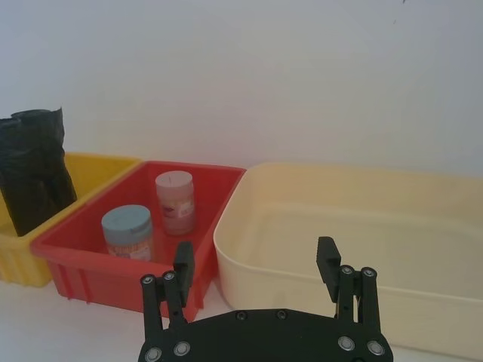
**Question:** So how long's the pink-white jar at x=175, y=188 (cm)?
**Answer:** 8.7

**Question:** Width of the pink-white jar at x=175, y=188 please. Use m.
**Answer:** 0.044

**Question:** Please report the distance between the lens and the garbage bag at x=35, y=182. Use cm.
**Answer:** 40.4

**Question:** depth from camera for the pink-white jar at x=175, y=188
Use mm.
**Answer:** 387

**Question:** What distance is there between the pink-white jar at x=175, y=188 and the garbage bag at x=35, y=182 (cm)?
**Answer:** 19.7

